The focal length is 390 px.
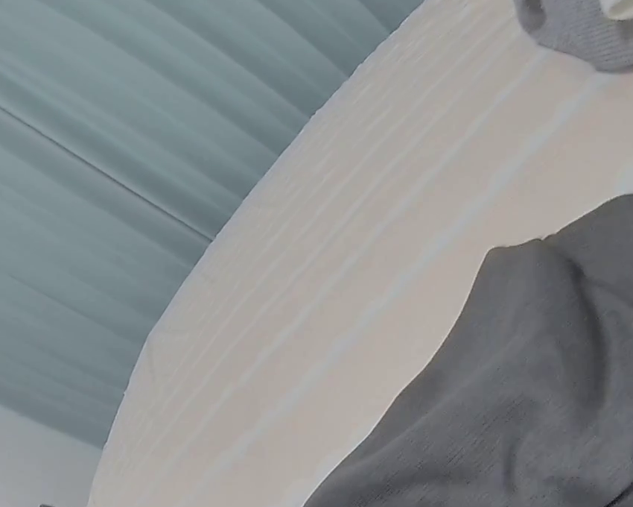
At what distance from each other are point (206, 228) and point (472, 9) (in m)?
1.246

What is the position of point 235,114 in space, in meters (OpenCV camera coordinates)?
(-0.281, -0.482, 1.352)

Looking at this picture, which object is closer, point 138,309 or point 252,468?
point 252,468

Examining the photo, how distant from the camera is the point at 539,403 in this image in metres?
0.084

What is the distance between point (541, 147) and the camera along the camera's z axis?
19.3 centimetres

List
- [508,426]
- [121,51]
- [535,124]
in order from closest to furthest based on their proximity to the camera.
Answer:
1. [508,426]
2. [535,124]
3. [121,51]

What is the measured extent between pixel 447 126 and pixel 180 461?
40.7cm

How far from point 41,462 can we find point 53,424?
245 mm

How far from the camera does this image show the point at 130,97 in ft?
4.252

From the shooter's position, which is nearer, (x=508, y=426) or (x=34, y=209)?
(x=508, y=426)

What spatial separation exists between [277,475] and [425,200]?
0.659 ft

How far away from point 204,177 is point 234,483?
133.2 cm

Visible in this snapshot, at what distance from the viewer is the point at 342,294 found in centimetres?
27.5

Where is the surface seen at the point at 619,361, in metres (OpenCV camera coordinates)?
(0.074, 0.023, 0.075)

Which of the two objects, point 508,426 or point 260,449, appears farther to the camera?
point 260,449

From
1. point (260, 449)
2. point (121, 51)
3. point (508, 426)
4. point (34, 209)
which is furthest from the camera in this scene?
point (34, 209)

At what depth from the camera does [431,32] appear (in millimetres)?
595

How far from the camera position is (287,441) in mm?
218

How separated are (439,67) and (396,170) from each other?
0.622ft

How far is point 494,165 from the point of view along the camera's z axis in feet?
0.714

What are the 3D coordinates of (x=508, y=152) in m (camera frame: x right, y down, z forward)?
(0.111, -0.064, 0.215)

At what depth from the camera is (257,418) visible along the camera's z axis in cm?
27.0

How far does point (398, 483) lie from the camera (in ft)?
0.339
